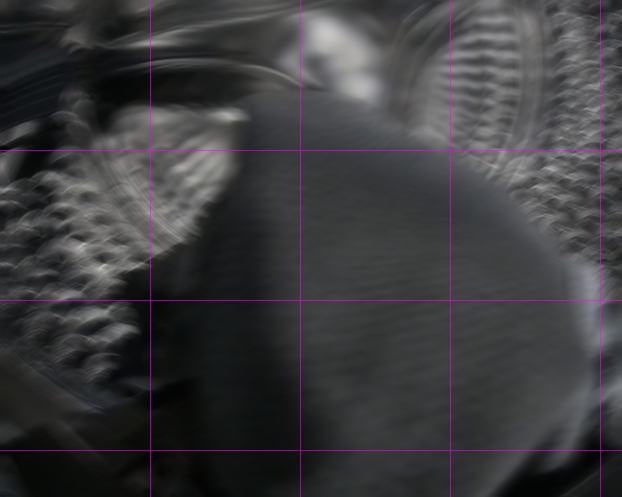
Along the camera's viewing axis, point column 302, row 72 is 13.9 centimetres out.
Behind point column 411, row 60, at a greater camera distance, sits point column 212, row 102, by 3.4 centimetres.
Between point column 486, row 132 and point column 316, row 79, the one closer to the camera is point column 316, row 79.
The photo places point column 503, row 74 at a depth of 14.8 centimetres.
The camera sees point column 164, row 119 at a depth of 17.4 centimetres.
